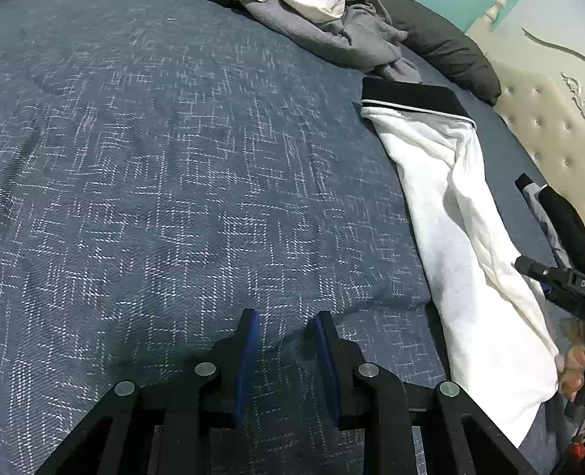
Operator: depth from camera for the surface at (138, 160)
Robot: 13.4 cm
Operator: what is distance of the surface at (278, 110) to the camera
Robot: 20.8 cm
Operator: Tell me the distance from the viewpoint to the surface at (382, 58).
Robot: 36.4 cm
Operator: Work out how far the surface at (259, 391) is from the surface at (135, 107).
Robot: 18.7 cm
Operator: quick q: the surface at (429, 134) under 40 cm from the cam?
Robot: yes
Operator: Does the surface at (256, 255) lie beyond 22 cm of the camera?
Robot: no
